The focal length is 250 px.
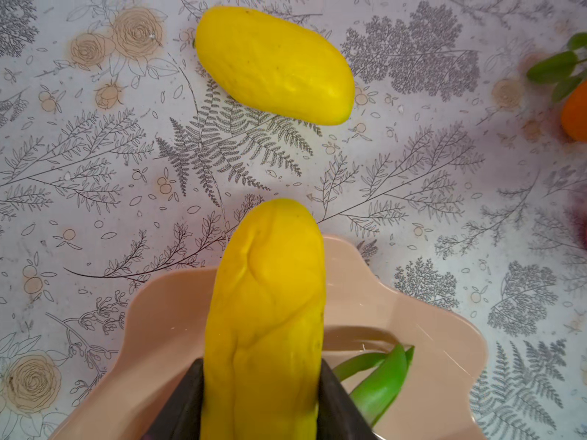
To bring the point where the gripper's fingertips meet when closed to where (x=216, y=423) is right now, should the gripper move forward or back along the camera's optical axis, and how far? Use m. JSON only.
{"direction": "back", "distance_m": 0.019}

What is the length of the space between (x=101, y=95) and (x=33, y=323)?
0.542ft

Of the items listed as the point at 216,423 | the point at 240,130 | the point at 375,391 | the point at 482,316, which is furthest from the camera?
the point at 482,316

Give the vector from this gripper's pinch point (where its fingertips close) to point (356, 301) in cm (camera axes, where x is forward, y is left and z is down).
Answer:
(6.4, -5.0, -0.7)

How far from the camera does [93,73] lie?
0.176 meters

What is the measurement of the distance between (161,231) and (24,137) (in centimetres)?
12.1

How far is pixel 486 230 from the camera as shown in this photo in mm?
233

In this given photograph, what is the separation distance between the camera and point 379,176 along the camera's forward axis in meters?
0.217

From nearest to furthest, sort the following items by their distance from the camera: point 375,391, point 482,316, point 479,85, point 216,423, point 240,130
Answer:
point 216,423
point 375,391
point 240,130
point 482,316
point 479,85

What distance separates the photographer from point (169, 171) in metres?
0.181

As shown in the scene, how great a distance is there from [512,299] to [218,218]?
0.832 feet

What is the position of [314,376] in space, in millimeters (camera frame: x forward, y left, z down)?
(80, -6, 47)

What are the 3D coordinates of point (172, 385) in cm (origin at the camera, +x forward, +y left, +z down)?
(12.4, 6.6, 8.4)

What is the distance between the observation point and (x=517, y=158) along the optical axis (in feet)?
0.807

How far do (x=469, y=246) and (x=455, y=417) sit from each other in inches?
4.91

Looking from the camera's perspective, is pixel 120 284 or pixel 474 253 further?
pixel 474 253

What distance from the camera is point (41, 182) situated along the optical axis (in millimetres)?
161

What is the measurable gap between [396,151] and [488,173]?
0.276 ft

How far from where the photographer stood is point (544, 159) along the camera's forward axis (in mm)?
251

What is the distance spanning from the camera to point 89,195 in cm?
16.7

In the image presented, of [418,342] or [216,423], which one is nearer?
[216,423]

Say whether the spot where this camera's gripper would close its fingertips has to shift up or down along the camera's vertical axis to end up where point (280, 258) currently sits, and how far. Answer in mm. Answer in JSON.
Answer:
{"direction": "up", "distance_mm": 41}

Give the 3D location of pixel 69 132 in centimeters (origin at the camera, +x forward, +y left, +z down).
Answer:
(16.8, 17.0, -6.3)

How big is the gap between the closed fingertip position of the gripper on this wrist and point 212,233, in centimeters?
11.4

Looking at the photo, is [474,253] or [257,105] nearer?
[257,105]

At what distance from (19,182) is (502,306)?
1.288 ft

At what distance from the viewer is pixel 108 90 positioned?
0.177 m
